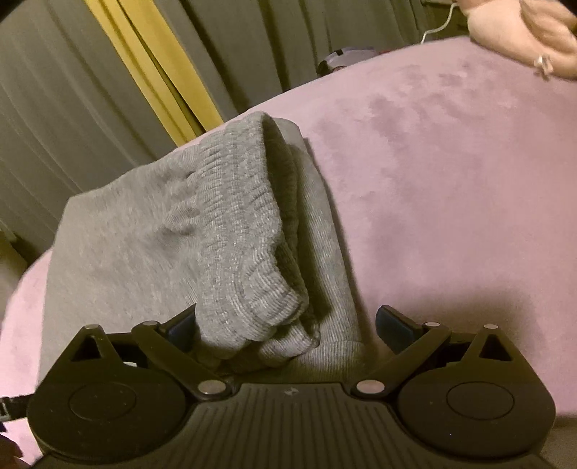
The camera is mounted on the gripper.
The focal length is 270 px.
greater camera distance (the spot at pixel [250, 363], the spot at pixel [88, 170]) = the spot at pixel [88, 170]
the spot at pixel [482, 147] → the spot at pixel [250, 363] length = 243 millimetres
distance between the spot at pixel [167, 140] and the spot at pixel [228, 69] = 415 millimetres
sensor-to-spot at pixel [98, 158] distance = 1015 millimetres
